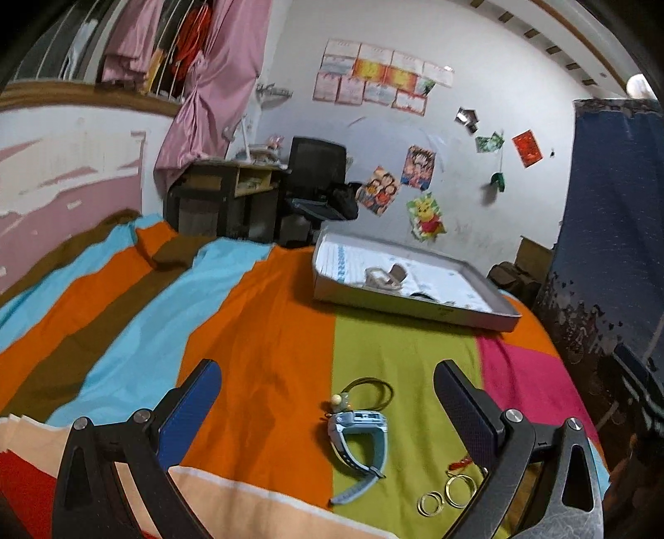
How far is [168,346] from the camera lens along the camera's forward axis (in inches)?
11.59

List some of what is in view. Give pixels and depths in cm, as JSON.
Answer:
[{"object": "pale blue plastic watch", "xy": [360, 435], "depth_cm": 23.2}, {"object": "striped bed", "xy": [257, 332], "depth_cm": 29.9}]

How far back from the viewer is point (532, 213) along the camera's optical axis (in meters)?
1.914

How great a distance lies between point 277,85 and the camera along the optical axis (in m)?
1.667

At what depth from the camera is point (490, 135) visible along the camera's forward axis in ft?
5.521

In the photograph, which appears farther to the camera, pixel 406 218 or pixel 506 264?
pixel 406 218

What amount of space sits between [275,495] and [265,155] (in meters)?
1.866

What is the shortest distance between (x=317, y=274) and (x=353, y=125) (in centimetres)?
201.1

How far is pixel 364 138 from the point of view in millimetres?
1845

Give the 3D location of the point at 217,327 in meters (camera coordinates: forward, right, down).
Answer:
(0.313, -0.146, 0.052)

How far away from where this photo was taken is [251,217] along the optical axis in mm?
2189

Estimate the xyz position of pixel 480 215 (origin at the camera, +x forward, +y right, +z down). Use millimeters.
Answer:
(2008, 1421, -680)

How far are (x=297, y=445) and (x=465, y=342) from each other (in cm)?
26.9

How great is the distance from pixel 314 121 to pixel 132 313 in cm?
204.3

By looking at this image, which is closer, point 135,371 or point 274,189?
point 135,371

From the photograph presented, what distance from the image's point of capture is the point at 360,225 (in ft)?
7.089

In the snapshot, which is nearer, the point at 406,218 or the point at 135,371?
the point at 135,371

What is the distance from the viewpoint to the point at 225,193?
38.16 inches
